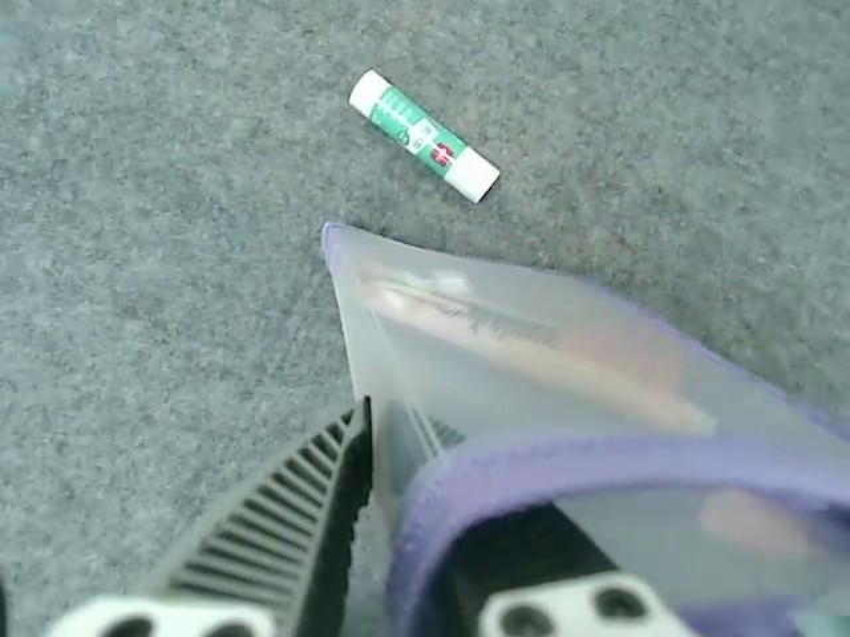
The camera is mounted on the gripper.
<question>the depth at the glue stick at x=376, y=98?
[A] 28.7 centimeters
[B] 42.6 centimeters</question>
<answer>[A] 28.7 centimeters</answer>
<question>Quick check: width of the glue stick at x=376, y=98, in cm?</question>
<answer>1.9 centimeters</answer>
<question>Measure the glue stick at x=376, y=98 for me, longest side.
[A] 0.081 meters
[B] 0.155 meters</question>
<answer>[A] 0.081 meters</answer>
